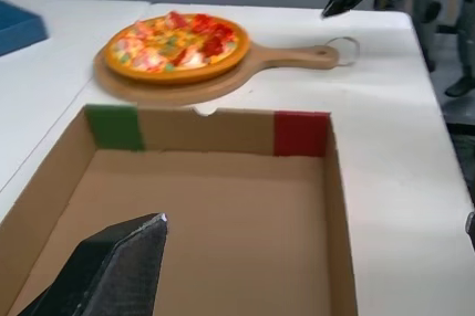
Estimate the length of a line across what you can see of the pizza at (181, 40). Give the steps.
Real size ≈ 14.2 cm
Edges: (110, 45), (236, 37)
Apparent size = √((236 - 110)² + (45 - 37)²) = 126 px
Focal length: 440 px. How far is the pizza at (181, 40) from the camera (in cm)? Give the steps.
Depth = focal length × real size / apparent size = 440 × 14.2 / 126 = 49.6 cm
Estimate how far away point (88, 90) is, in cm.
46.4
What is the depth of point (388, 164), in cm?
38.5
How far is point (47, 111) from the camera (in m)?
0.43
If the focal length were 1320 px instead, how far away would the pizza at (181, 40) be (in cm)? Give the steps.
Depth = focal length × real size / apparent size = 1320 × 14.2 / 126 = 148.8 cm
